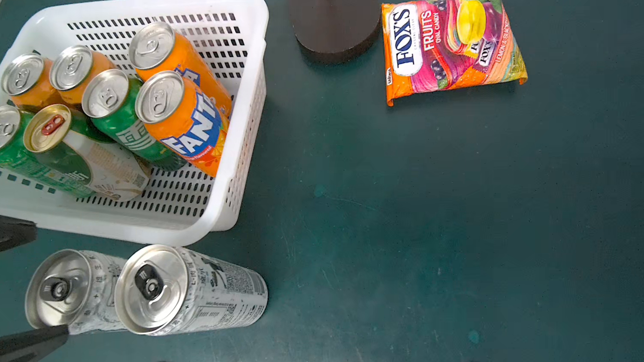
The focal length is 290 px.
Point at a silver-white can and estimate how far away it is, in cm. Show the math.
Pixel: (179, 291)
Edge pixels: (191, 251), (191, 331)
Span in pixels = 331 − 251 = 80 px
Physical span ≈ 5.4 cm
Distance from the camera = focal length × physical span ÷ span in pixels = 290 × 5.4 ÷ 80 = 19.6 cm
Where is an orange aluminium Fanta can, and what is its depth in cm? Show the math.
Pixel: (179, 116)
Edge pixels: (168, 146), (204, 93)
Span in pixels = √((204 − 168)² + (146 − 93)²) = 64 px
Physical span ≈ 6.1 cm
Distance from the camera = focal length × physical span ÷ span in pixels = 290 × 6.1 ÷ 64 = 27.6 cm
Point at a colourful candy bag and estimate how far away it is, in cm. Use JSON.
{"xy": [452, 46], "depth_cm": 33.7}
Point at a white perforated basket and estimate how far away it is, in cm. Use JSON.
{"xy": [185, 205], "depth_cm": 37.8}
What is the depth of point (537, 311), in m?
0.27
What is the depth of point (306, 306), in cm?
31.5
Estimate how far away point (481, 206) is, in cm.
31.0
